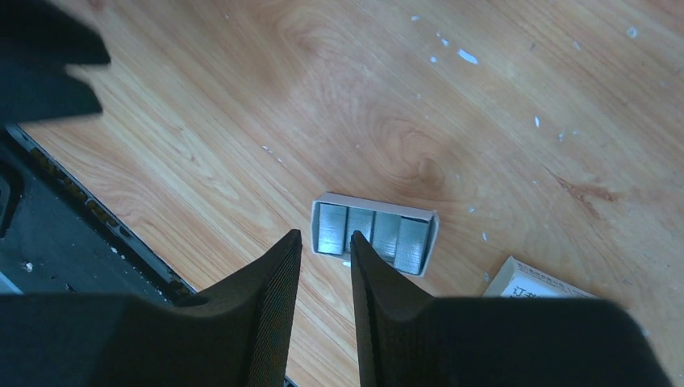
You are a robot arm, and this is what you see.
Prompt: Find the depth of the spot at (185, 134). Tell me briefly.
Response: Depth: 19.6 centimeters.

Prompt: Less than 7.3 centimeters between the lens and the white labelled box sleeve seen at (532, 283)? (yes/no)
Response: No

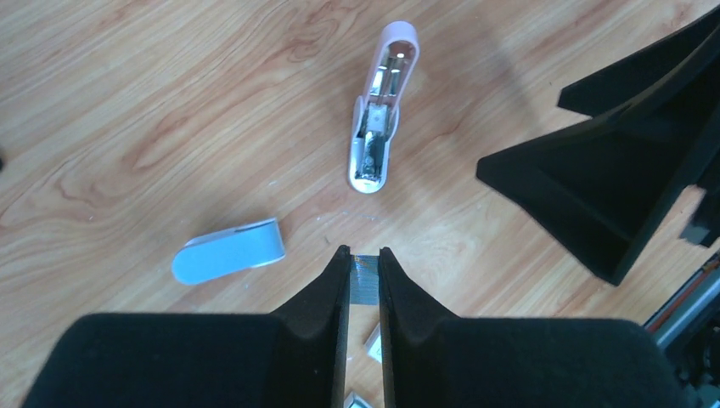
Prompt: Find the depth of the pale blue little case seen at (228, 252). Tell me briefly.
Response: Depth: 21.6 centimeters.

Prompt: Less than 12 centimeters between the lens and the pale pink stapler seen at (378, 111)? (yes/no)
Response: No

